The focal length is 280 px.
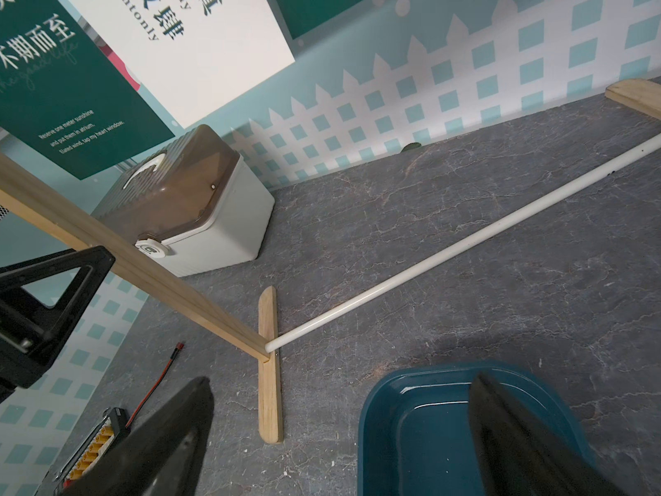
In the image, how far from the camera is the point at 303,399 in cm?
37.5

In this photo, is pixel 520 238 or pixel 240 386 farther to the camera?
pixel 240 386

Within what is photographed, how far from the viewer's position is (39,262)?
0.645 ft

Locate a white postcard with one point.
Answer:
(203, 48)

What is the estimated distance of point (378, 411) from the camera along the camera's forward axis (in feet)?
0.885

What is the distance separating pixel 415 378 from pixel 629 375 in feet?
0.581

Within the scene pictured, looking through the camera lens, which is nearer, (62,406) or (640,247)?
(640,247)

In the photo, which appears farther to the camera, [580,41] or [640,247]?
[580,41]

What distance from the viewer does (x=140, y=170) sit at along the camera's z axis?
23.24 inches

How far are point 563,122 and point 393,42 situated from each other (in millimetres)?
279

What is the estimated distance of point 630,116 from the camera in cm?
34.5

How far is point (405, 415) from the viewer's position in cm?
29.3

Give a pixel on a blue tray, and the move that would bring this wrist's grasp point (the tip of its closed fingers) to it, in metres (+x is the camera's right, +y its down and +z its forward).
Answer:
(414, 430), offset (0.079, 0.124, 0.189)

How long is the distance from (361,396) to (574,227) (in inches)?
12.15

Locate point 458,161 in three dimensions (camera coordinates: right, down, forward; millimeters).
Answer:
(213, -134, 452)

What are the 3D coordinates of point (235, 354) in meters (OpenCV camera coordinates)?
(-0.161, 0.167, 0.481)

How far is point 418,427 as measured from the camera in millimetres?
285

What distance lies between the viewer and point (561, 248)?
309 mm

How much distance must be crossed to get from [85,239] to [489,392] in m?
0.302
